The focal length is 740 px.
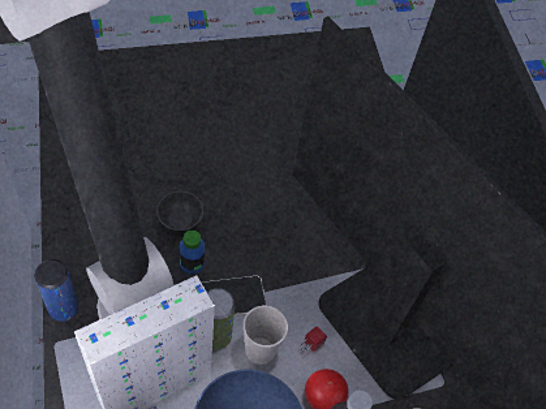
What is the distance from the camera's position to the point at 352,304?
1.304 metres

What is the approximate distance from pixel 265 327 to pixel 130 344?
331mm

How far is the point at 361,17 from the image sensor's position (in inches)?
108.87

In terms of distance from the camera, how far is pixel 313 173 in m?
1.270

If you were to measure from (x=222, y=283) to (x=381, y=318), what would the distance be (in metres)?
0.277

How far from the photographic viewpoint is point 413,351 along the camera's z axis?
1.268m

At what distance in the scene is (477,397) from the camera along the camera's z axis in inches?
49.13

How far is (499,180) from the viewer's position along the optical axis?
1.468 meters

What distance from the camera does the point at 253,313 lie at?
118.5 cm

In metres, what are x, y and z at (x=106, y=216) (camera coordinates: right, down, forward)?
(-0.226, 0.017, 0.993)

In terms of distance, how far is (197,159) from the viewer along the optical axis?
1457 millimetres

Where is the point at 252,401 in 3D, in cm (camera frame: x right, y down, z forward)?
(-3.4, 31.8, 119.2)

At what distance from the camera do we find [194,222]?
53.84 inches

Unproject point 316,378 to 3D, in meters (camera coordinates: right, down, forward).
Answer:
(0.067, 0.274, 1.175)
